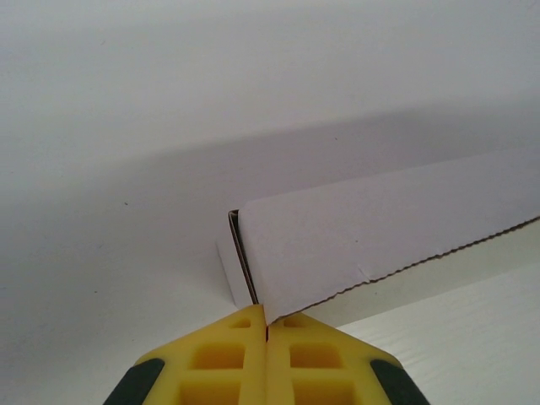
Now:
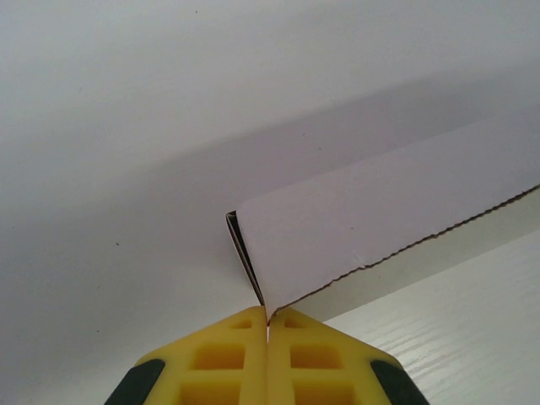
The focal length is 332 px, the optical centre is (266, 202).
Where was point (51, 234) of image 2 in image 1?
[56, 179]
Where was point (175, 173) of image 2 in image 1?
[194, 136]
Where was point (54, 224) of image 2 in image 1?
[61, 169]
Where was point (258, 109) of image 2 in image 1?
[282, 88]
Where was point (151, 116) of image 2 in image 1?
[176, 77]
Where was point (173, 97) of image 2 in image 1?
[200, 62]
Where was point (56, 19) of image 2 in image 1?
out of view
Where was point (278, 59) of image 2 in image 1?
[305, 45]
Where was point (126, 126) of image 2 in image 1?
[150, 81]
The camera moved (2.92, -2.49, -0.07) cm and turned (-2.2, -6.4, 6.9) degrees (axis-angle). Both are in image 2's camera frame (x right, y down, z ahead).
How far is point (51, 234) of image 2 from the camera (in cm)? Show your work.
Match in image 1: (56, 179)
Lens distortion: small
With the camera's turn undone = (56, 179) rotated by (2.2, 6.4, -6.9) degrees = (102, 190)
Shift in x = 102 - 51 = 51 px
Pixels from centre = 102 - 266 = -164 px
Depth = (focal length × move right - pixels from centre × move ahead) / shift = (332 × 2.92 - (-164) × (-0.07)) / 51 = (969.44 - 11.48) / 51 = 957.96 / 51 = 18.8 cm
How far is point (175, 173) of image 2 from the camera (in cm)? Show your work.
Match in image 1: (194, 136)
Lens distortion: small
With the camera's turn undone = (194, 136) rotated by (2.2, 6.4, -6.9) degrees = (224, 131)
Shift in x = 224 - 175 = 49 px
Pixels from centre = 224 - 266 = -42 px
Depth = (focal length × move right - pixels from centre × move ahead) / shift = (332 × 2.92 - (-42) × (-0.07)) / 49 = (969.44 - 2.94) / 49 = 966.5 / 49 = 19.7 cm
